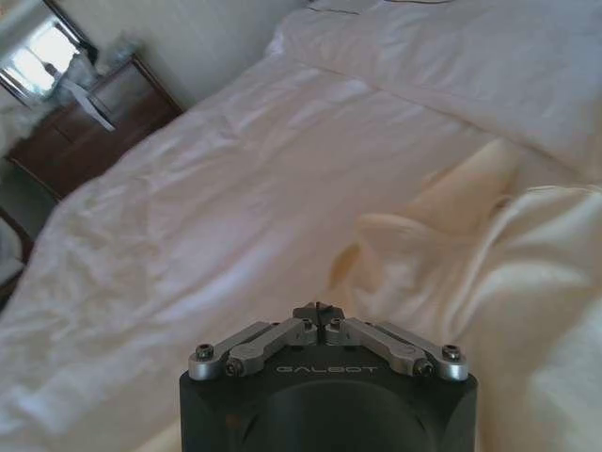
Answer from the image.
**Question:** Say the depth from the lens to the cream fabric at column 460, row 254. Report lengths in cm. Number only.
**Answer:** 29.7

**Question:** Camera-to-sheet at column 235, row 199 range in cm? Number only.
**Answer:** 65.0

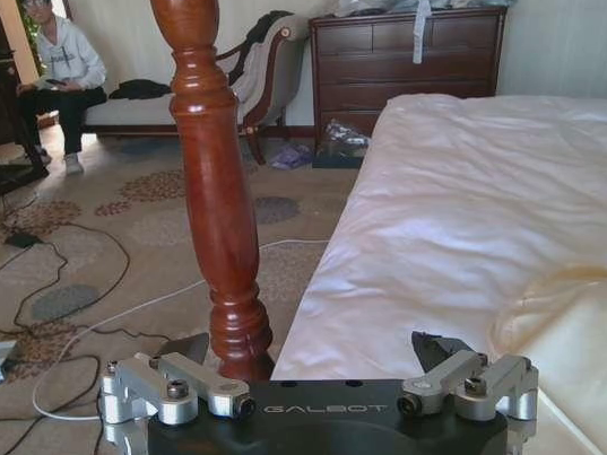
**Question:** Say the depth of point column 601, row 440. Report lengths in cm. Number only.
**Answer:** 32.9

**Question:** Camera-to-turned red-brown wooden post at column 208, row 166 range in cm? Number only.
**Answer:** 58.5

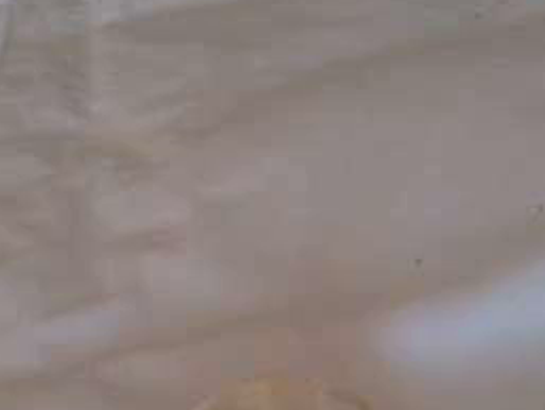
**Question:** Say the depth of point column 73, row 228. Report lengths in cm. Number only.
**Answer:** 43.4

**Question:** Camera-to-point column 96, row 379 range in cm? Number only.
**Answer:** 32.9

